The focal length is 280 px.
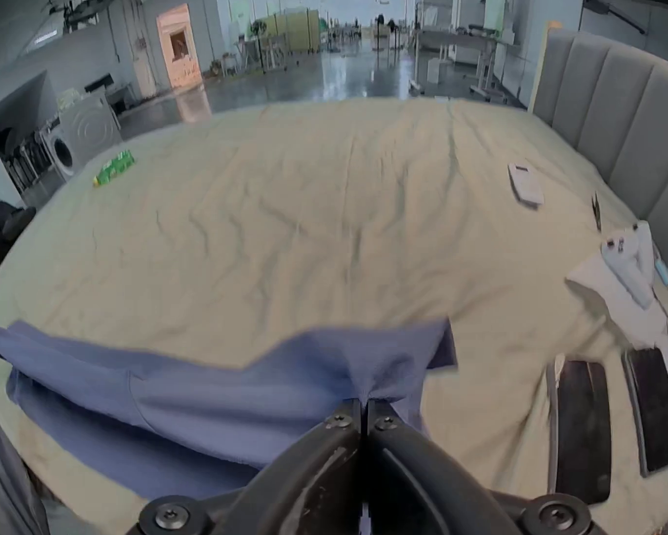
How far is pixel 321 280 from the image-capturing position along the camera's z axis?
1.045 feet

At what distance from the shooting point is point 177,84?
5.297 metres

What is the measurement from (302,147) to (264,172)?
11.4 cm

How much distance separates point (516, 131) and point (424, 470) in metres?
0.819

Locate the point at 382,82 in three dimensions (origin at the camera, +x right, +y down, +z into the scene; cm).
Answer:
(54.3, -236.1, 299.6)

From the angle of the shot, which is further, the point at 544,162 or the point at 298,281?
the point at 544,162

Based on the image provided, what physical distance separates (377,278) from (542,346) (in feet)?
0.656

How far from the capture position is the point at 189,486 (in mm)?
179

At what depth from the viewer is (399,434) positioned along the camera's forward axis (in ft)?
0.241

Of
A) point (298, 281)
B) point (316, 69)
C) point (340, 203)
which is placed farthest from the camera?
point (316, 69)

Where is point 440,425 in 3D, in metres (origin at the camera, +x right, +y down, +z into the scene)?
(0.089, 0.136, 0.199)

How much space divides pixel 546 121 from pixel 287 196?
0.837m

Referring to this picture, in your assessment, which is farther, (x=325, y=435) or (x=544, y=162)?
(x=544, y=162)

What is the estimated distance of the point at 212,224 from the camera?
41.6cm

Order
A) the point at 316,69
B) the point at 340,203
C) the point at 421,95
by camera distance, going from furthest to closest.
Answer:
the point at 316,69 > the point at 421,95 > the point at 340,203

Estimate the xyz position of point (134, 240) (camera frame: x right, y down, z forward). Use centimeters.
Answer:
(-36.3, -5.3, 42.2)

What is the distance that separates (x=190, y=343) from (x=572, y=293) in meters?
0.466

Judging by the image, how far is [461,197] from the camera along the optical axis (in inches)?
15.53

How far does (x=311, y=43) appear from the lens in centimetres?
501.5

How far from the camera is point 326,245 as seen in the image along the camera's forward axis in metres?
0.355

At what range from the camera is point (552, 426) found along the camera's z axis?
0.170m

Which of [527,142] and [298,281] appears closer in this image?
[298,281]

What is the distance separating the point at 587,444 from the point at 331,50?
23.427 feet
